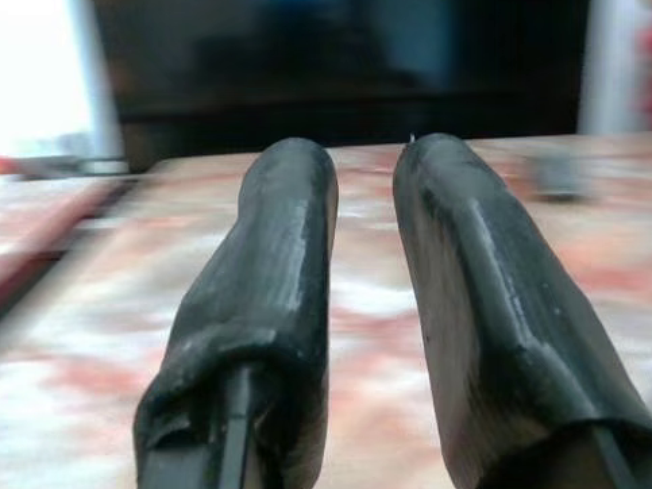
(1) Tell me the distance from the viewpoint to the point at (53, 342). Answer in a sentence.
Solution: The camera is 44.5 centimeters from the point at (53, 342).
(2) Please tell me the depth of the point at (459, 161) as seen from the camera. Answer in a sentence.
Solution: That's 8.2 centimeters.
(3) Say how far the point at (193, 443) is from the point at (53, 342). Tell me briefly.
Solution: Roughly 43.3 centimeters in a straight line.
